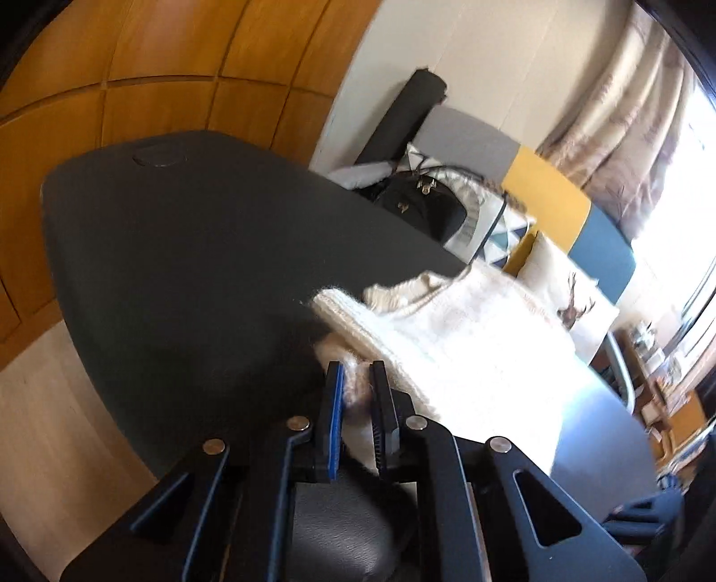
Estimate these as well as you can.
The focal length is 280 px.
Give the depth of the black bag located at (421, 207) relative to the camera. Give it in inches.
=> About 30.6 inches from the camera.
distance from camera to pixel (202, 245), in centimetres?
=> About 29.9 centimetres.
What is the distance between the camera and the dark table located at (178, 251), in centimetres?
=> Roughly 27.5 centimetres from the viewpoint.
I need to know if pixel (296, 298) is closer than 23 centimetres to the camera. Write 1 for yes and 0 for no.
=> 0
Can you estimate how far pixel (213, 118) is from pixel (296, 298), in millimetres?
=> Close to 780 millimetres.
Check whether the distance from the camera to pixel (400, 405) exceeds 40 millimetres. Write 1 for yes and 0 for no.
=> 1
